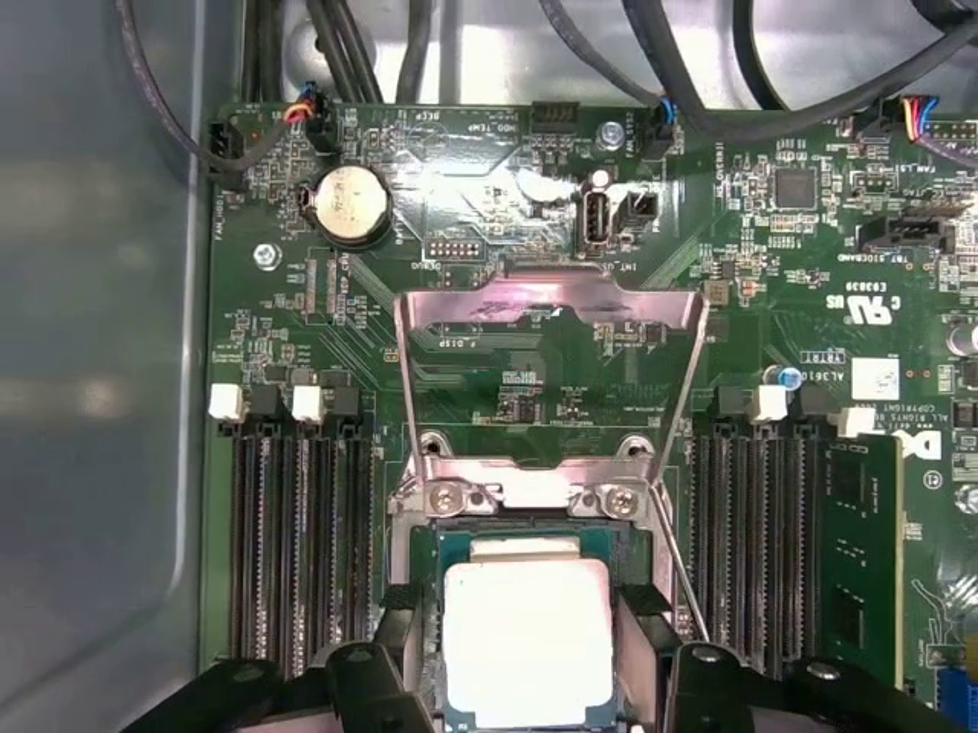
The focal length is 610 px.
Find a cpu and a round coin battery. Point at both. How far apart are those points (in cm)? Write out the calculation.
Cpu: at (527, 643), depth ≈ 14.8 cm
Round coin battery: at (349, 203), depth ≈ 16.3 cm
Offset in the image plane ≈ 12.2 cm
Depth offset = 16.3 − 14.8 = 1.5 cm
Total distance = √(offset in the image plane² + depth offset²) = √(12.2² + 1.5²) = 12.3 cm
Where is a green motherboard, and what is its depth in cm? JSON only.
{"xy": [505, 200], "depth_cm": 16.9}
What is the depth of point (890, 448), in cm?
13.5
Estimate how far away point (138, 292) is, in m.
0.14
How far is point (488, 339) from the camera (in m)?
0.17
